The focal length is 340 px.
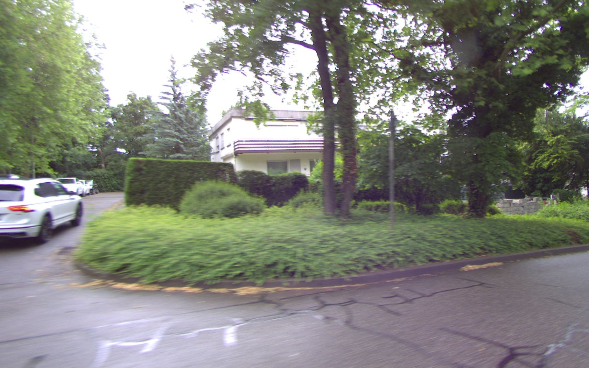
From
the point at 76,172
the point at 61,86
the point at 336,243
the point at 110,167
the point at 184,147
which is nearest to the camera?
the point at 336,243

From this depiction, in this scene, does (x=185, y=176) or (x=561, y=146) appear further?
(x=561, y=146)

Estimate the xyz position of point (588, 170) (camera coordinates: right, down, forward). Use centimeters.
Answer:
(2292, -100, 2616)

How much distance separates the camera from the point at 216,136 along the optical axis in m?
34.8

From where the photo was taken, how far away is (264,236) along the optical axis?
20.5ft

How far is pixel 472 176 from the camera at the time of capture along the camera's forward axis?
10.9 m

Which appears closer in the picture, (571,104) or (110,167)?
(571,104)

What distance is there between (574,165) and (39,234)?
30.2 m

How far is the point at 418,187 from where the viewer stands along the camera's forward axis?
11820mm

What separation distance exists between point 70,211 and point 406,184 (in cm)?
1161

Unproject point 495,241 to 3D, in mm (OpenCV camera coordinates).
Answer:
(5034, 1389, 8501)

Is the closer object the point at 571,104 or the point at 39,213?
the point at 39,213

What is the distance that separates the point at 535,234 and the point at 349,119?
6.05 m

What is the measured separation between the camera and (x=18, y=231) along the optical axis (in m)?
8.34

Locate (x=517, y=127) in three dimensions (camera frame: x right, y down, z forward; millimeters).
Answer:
(7815, -1916, 11827)

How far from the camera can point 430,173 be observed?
10794mm

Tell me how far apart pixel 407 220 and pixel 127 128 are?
4509 centimetres

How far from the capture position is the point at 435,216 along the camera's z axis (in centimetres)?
969

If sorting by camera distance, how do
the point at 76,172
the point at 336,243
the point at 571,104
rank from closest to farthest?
1. the point at 336,243
2. the point at 571,104
3. the point at 76,172

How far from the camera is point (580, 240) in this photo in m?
10.4

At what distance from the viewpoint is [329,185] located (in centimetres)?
913

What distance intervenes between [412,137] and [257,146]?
17.5 m

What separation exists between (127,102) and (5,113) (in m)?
25.6
